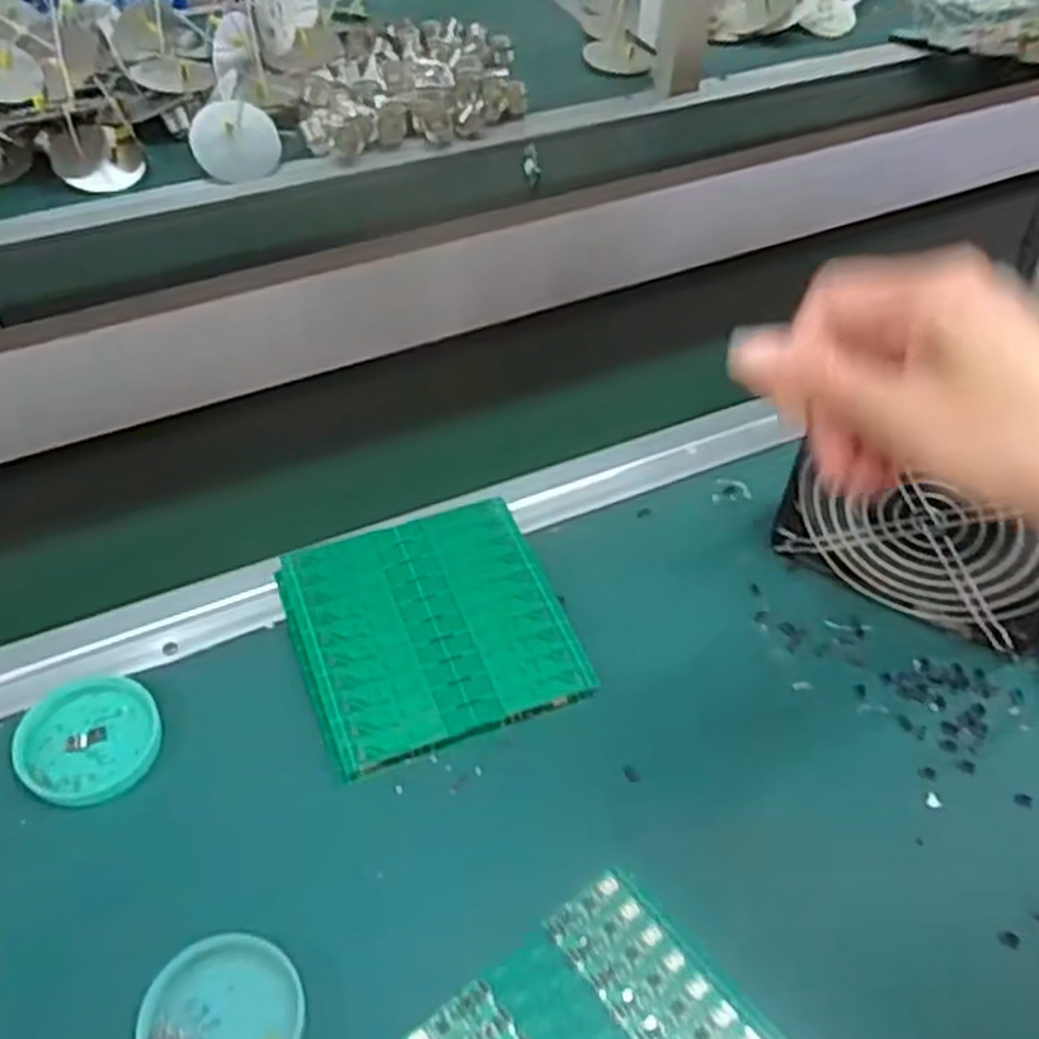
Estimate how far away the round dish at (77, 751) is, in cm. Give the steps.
Endpoints: (10, 745), (162, 744)
Physical span: about 7.6 cm
Span in the image = sqrt((162 - 10)^2 + (745 - 744)^2) = 152 px
Focal length: about 930 px
Depth = focal length * physical span / span in the image = 930 * 7.6 / 152 = 46.5 cm
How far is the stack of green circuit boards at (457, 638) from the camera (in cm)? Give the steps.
Endpoints: (305, 685), (557, 597)
Physical span: about 14.6 cm
Span in the image = sqrt((557 - 305)^2 + (685 - 597)^2) = 267 px
Depth = focal length * physical span / span in the image = 930 * 14.6 / 267 = 50.9 cm
